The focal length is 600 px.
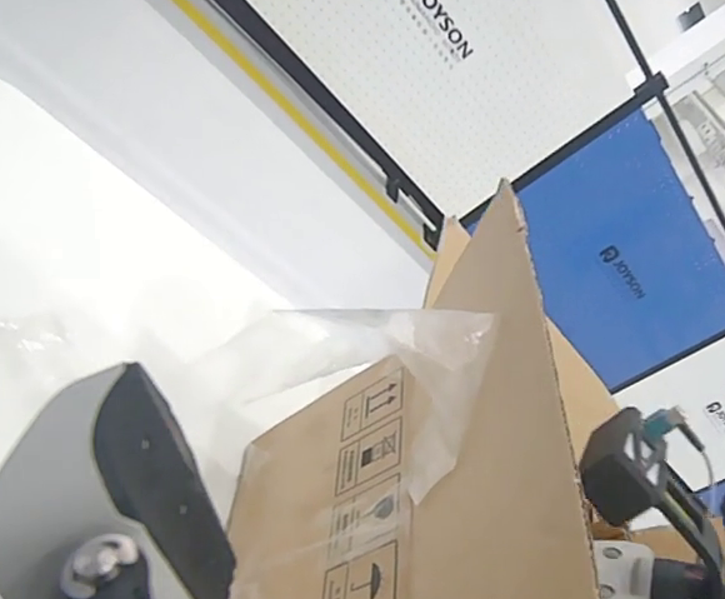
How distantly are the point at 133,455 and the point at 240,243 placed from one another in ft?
5.33

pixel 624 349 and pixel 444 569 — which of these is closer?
pixel 444 569

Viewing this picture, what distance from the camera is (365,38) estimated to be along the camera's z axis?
2277 millimetres

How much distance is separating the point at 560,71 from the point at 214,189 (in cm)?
140.0

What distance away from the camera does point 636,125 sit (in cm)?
237.2

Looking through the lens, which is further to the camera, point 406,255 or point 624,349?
point 624,349

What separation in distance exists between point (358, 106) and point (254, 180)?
71.1 cm

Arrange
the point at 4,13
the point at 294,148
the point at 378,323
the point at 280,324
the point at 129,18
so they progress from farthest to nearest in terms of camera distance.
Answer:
the point at 294,148
the point at 129,18
the point at 4,13
the point at 280,324
the point at 378,323

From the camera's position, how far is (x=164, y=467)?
0.11 meters

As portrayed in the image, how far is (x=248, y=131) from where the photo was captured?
6.699 feet

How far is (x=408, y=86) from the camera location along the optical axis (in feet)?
7.77

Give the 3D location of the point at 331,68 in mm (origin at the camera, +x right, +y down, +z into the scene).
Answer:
(-105, -844, 2344)

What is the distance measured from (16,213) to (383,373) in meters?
0.25

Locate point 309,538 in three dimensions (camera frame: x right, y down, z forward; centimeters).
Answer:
(-2.9, 12.8, 31.4)

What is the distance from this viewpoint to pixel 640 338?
9.895ft

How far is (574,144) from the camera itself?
245.8 centimetres

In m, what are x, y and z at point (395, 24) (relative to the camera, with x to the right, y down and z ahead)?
(0.122, -0.972, 2.246)

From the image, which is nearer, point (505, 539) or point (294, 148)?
point (505, 539)

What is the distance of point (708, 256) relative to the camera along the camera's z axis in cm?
266.6

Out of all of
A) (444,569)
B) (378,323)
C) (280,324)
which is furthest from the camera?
(280,324)

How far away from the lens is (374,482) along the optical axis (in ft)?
0.99

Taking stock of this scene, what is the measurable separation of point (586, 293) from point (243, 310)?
8.719 feet

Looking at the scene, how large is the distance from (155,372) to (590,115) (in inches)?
93.17
